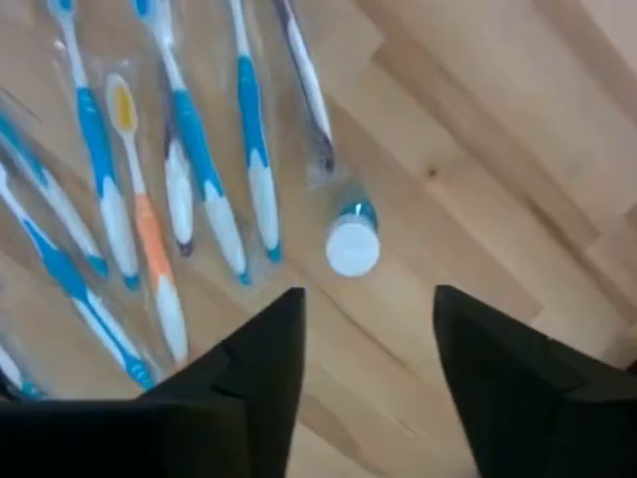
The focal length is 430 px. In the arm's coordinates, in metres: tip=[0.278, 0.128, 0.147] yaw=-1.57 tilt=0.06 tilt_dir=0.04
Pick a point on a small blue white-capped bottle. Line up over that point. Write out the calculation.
Small blue white-capped bottle: at (353, 244)
Spot straight below the gripper: (364, 230)
Error right in the picture ≈ -0.004 m
Error up in the picture ≈ -0.006 m
Picture right, in the arm's axes = (cos(yaw), sin(yaw)) = (cos(-1.57), sin(-1.57)) = (0.001, -1.000)
Picture up, in the arm's axes = (-sin(yaw), cos(yaw)) = (1.000, 0.001)
Move = error right × picture right + error up × picture up = -0.004 × (0.001, -1.000) + (-0.006) × (1.000, 0.001) = (-0.006, 0.004) m
Target = tip + move = (0.278, 0.128) + (-0.006, 0.004) = (0.272, 0.132) m
Length of the move = √((-0.006)² + 0.004²) = 0.007 m
Lined up before moving (within 0.02 m)? 0.007 < 0.02, so yes
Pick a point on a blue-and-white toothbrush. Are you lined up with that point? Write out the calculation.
Blue-and-white toothbrush: at (262, 181)
Spot straight below the gripper: (364, 230)
Error right in the picture ≈ -0.055 m
Error up in the picture ≈ 0.005 m
Picture right, in the arm's axes = (cos(yaw), sin(yaw)) = (cos(-1.57), sin(-1.57)) = (0.001, -1.000)
Picture up, in the arm's axes = (-sin(yaw), cos(yaw)) = (1.000, 0.001)
Move = error right × picture right + error up × picture up = -0.055 × (0.001, -1.000) + 0.005 × (1.000, 0.001) = (0.005, 0.055) m
Target = tip + move = (0.278, 0.128) + (0.005, 0.055) = (0.283, 0.183) m
Length of the move = √(0.005² + 0.055²) = 0.055 m
Lined up (within 0.02 m)? 0.055 ≥ 0.02, so no
